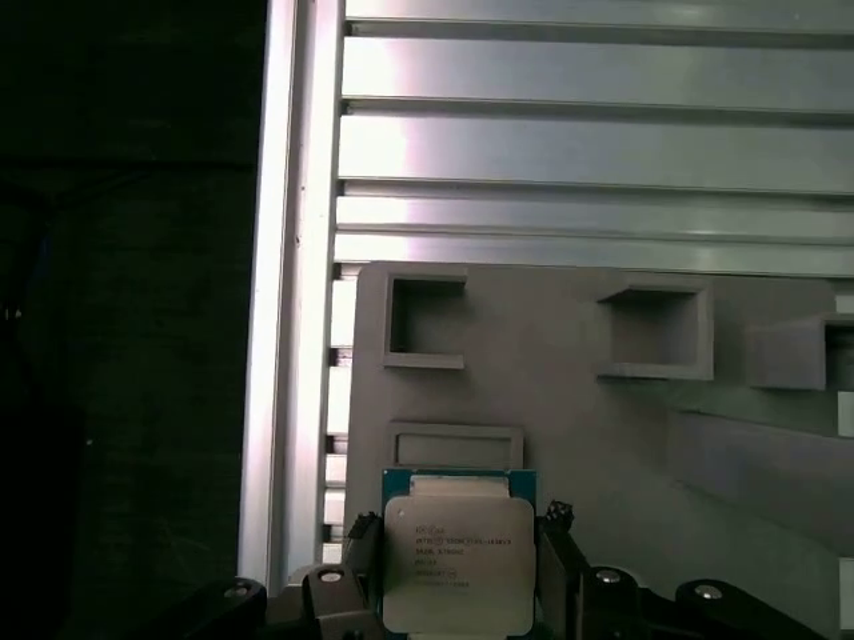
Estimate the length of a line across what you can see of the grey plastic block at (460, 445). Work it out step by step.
Physical size ≈ 5.6 cm
Edge pixels: (389, 444), (522, 447)
Apparent size = √((522 - 389)² + (447 - 444)²) = 133 px
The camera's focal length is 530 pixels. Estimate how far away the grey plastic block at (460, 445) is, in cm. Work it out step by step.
Distance = focal length · physical size / apparent size = 530 · 5.6 / 133 = 22.3 cm
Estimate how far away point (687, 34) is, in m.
0.25
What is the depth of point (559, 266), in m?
0.25
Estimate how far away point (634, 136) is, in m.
0.25
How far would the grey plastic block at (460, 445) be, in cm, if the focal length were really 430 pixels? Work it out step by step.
Distance = focal length · physical size / apparent size = 430 · 5.6 / 133 = 18.1 cm
